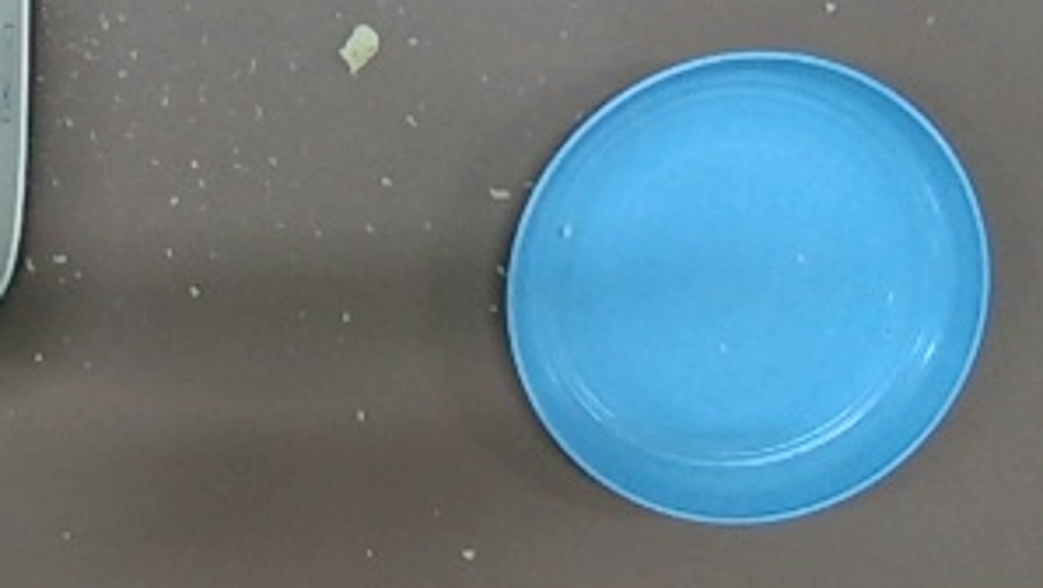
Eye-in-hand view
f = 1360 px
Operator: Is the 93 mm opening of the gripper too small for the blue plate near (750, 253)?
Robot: yes
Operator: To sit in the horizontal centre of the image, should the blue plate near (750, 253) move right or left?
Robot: left
